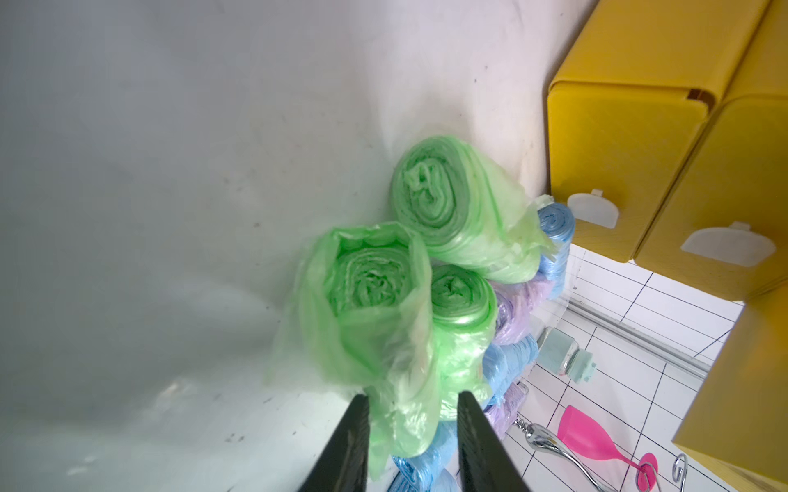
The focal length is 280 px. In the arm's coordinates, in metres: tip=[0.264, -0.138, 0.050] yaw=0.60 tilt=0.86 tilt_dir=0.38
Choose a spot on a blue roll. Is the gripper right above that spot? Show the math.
Blue roll: at (556, 219)
Where the gripper would land: (406, 402)
Gap right in the picture ≈ 0.184 m
Gap up in the picture ≈ -0.016 m (measured in the arm's xy plane; from this camera angle, the point appears above the landing spot)
Picture right, in the arm's axes = (cos(yaw), sin(yaw)) = (cos(0.60), sin(0.60)) = (0.825, 0.565)
Picture up, in the arm's axes = (-sin(yaw), cos(yaw)) = (-0.565, 0.825)
Move = gap right · picture right + gap up · picture up = 0.184 · (0.825, 0.565) + (-0.016) · (-0.565, 0.825) = (0.161, 0.091) m
Goal = tip + move = (0.264, -0.138) + (0.161, 0.091) = (0.425, -0.047) m
Length of the move = √(0.161² + 0.091²) = 0.185 m
Lined up (within 0.02 m)? 0.185 ≥ 0.02, so no
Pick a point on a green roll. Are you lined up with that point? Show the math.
Green roll: at (458, 200)
Where the gripper would land: (406, 402)
Gap right in the picture ≈ 0.036 m
Gap up in the picture ≈ 0.055 m
Picture right, in the arm's axes = (cos(yaw), sin(yaw)) = (cos(0.60), sin(0.60)) = (0.825, 0.565)
Picture up, in the arm's axes = (-sin(yaw), cos(yaw)) = (-0.565, 0.825)
Move = gap right · picture right + gap up · picture up = 0.036 · (0.825, 0.565) + 0.055 · (-0.565, 0.825) = (-0.001, 0.066) m
Goal = tip + move = (0.264, -0.138) + (-0.001, 0.066) = (0.263, -0.072) m
Length of the move = √((-0.001)² + 0.066²) = 0.066 m
Lined up (within 0.02 m)? 0.066 ≥ 0.02, so no
